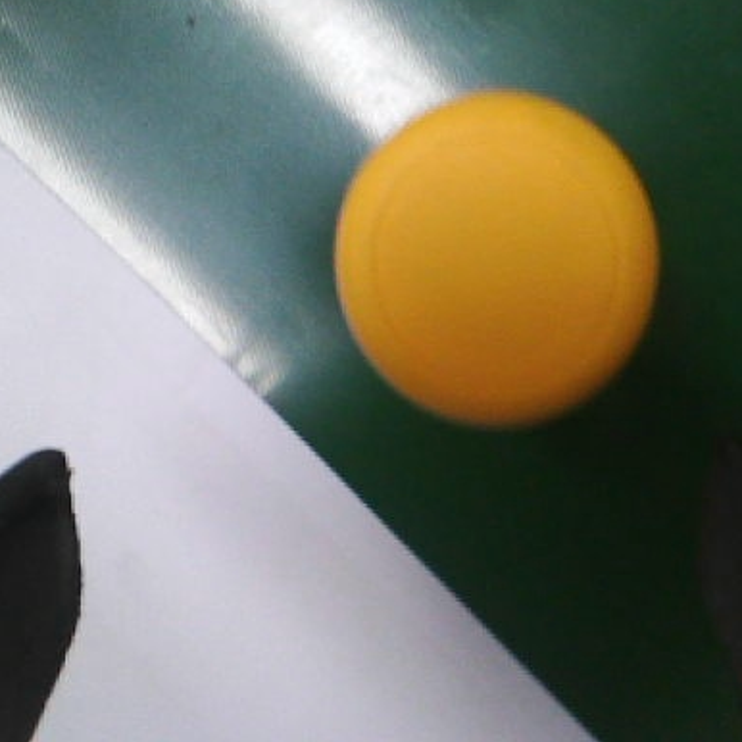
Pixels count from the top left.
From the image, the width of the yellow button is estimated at 3.2 cm.
